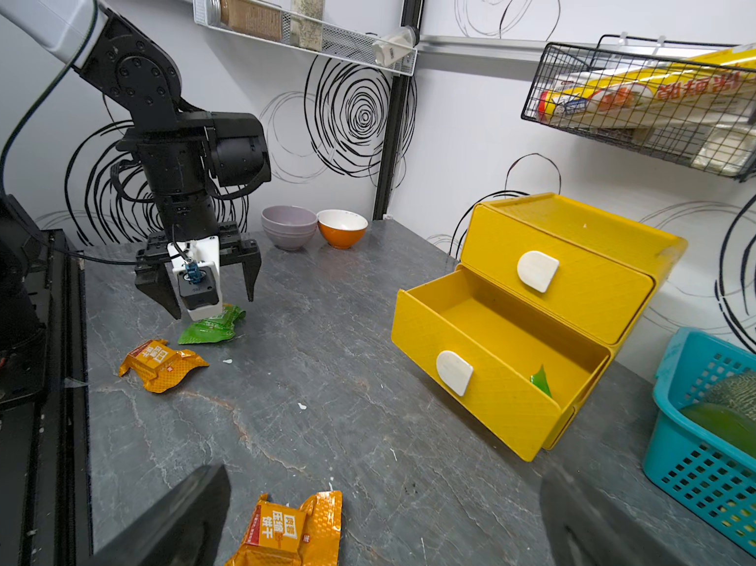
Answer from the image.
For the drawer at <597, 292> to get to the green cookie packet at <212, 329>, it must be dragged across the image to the left.
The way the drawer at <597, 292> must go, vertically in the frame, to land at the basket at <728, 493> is down.
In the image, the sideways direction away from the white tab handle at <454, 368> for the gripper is left.
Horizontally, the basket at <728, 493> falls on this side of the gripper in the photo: right
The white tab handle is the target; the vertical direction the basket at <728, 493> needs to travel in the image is up.
